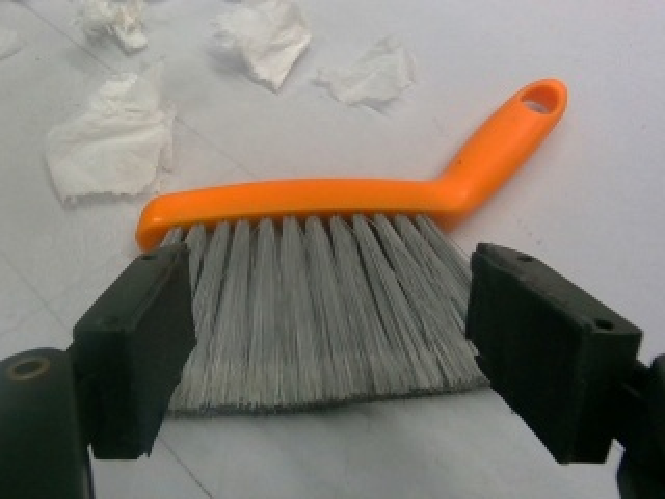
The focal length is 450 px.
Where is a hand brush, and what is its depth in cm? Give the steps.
Location: (331, 279)
Edges: (347, 179), (412, 395)
Span in the image = √((412 − 347)² + (395 − 179)²) = 226 px
True span ≈ 7.6 cm
Distance from the camera = focal length × true span / span in the image = 450 × 7.6 / 226 = 15.1 cm
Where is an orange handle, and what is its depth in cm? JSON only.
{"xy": [445, 198], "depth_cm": 16.4}
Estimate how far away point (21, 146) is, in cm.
19.1
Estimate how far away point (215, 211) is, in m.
0.156
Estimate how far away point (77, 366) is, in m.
0.068
